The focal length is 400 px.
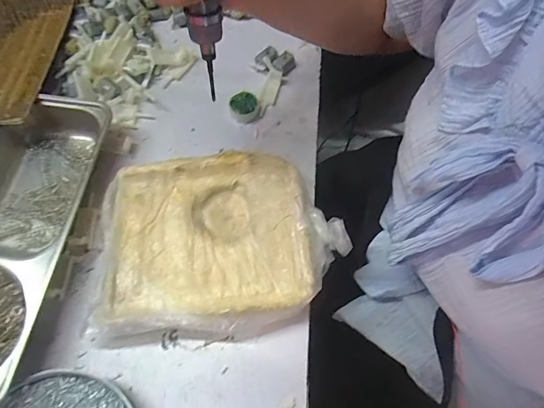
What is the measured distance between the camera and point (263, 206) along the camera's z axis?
0.380 meters

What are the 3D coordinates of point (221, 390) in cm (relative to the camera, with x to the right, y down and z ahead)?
(-4.3, 15.7, 33.4)

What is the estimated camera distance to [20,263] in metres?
0.335

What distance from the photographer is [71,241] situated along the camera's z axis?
1.198 ft

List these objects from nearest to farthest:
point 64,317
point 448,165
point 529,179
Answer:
point 529,179 → point 448,165 → point 64,317

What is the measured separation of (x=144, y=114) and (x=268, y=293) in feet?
0.826

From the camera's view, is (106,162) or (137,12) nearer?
(106,162)

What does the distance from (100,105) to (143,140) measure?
2.18 inches

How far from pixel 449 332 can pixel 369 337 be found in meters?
0.082

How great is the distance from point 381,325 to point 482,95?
26.8cm

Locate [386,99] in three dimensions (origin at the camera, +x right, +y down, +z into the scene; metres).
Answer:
(0.282, -0.259, 0.975)

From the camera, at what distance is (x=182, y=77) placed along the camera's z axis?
0.475 m

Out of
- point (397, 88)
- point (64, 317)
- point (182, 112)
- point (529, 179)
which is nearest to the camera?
point (529, 179)

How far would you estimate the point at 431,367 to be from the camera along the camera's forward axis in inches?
16.21

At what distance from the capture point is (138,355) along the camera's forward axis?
342 mm

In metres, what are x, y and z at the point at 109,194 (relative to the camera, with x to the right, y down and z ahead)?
(-0.154, -0.009, 0.373)

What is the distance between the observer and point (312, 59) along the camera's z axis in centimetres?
49.4

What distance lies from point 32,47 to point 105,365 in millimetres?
345

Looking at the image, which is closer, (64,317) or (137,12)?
(64,317)

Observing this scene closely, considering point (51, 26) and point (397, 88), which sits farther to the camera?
point (397, 88)

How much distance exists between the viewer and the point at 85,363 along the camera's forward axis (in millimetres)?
336

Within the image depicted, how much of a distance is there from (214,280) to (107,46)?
30.3 centimetres

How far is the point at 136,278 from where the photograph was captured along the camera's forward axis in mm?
342
